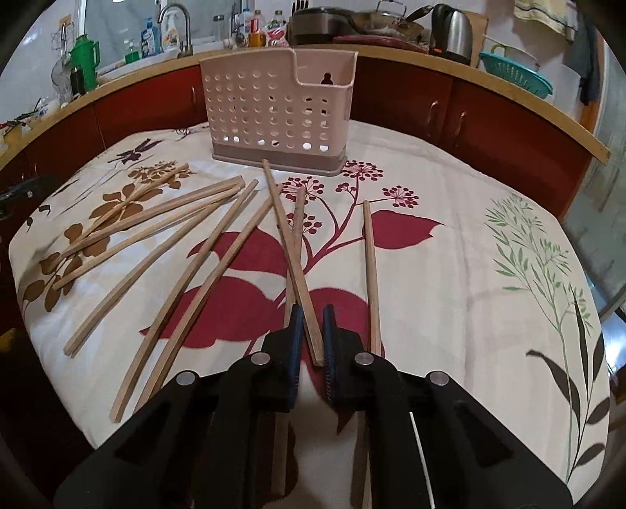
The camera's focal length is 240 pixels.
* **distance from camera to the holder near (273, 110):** 228 millimetres
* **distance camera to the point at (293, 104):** 217 millimetres
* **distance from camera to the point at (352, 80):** 211 millimetres
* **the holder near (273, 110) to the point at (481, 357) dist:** 295 millimetres
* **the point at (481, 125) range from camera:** 407 millimetres
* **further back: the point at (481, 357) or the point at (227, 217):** the point at (227, 217)
